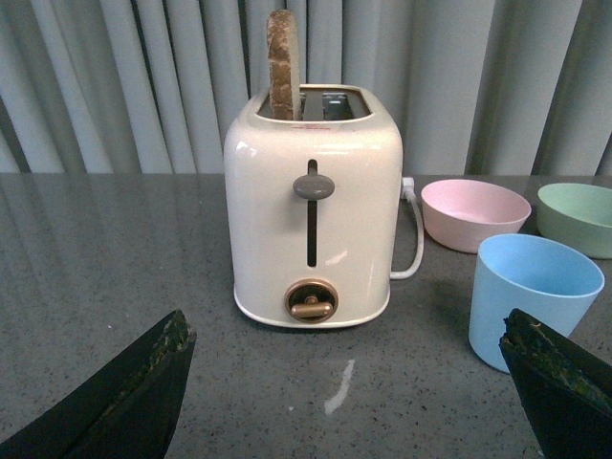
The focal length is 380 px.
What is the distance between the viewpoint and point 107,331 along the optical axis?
1.028 feet

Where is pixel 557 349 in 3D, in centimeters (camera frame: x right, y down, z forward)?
(5.3, 2.4, 8.0)

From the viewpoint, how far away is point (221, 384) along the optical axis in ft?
0.88

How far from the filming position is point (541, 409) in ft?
0.28

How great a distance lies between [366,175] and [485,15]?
414 millimetres

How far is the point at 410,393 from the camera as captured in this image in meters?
0.26

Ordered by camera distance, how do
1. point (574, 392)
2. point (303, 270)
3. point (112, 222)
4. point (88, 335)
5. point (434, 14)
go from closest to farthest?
1. point (574, 392)
2. point (303, 270)
3. point (88, 335)
4. point (112, 222)
5. point (434, 14)

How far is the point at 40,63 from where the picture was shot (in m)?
0.56

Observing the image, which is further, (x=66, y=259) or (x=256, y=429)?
(x=66, y=259)

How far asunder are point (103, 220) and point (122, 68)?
0.23 meters

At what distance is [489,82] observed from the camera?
576 mm

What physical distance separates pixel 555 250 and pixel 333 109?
0.774ft

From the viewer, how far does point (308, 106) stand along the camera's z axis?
34.7 centimetres

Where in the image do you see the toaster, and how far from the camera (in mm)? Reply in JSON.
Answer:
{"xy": [311, 220], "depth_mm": 246}

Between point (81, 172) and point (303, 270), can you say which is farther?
point (81, 172)

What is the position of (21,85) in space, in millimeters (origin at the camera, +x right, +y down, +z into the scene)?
(-423, -223, 564)

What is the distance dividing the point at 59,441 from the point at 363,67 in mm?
571

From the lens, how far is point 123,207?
516 millimetres
